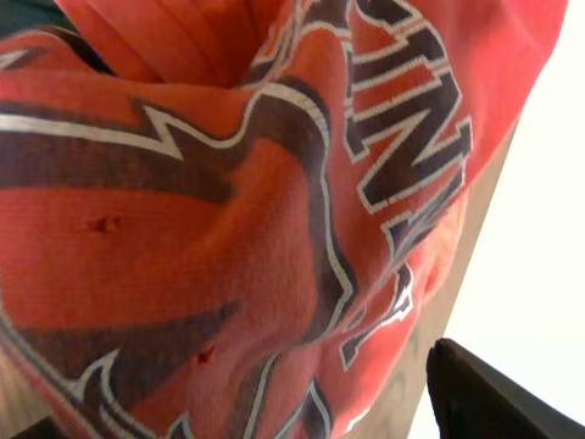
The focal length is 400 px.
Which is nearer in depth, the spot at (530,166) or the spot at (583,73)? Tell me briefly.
The spot at (583,73) is the nearer one.
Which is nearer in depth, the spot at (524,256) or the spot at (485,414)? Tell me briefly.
The spot at (485,414) is the nearer one.
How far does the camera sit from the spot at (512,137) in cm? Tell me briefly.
It's 46.4 cm away.
